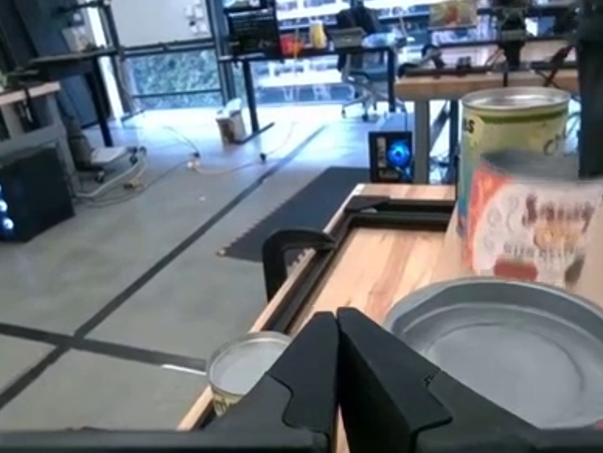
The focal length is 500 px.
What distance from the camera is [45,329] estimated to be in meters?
2.14

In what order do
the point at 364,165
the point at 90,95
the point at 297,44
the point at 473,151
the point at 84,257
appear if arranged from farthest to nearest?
the point at 90,95
the point at 297,44
the point at 364,165
the point at 84,257
the point at 473,151

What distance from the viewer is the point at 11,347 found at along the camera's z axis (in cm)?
203.0

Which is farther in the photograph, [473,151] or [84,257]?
[84,257]

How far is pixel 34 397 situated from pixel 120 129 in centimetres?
392.3

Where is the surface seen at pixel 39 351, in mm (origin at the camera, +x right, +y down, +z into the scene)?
(-1065, 505, 1986)

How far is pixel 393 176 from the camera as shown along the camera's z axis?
2666 millimetres

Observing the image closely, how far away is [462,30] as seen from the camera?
232.4 centimetres

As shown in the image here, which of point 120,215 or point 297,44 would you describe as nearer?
point 120,215

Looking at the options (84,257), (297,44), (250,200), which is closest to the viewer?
(84,257)

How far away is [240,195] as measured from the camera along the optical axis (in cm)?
340.8

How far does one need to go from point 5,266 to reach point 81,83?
7.732 feet

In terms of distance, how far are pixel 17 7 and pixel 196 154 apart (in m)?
1.73

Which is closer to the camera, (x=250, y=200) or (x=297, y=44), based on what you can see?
(x=250, y=200)

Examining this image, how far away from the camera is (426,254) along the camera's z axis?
2.182 ft

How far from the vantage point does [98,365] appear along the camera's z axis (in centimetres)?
187.2

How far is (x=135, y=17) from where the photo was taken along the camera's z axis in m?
5.01

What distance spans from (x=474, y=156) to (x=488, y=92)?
0.197 feet

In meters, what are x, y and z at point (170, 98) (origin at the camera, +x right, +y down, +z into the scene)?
(-1.385, -1.338, 5.289)

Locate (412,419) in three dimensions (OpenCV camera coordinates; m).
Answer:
(0.014, 0.024, 0.061)

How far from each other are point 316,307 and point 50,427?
143.5 centimetres

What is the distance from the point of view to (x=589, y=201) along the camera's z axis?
10.39 inches

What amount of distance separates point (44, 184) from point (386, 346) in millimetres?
3494
